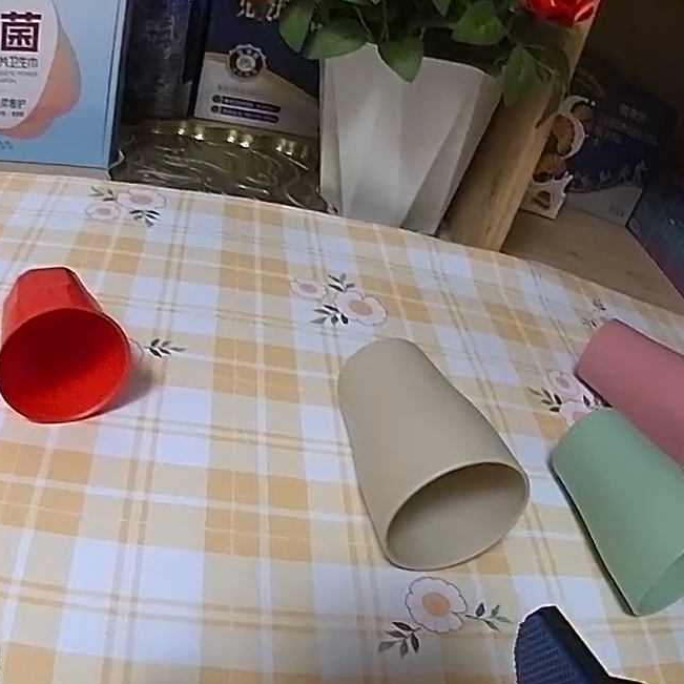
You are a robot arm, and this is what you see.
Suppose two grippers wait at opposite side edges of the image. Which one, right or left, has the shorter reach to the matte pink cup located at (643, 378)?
right
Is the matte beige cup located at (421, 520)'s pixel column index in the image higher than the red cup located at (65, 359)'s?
yes
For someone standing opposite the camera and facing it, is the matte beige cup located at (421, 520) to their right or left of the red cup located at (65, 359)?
left
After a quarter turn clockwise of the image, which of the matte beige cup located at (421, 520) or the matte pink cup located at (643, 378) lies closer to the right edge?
the matte pink cup
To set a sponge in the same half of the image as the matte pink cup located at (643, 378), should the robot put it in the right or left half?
right
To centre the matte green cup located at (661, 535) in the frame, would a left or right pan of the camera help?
right
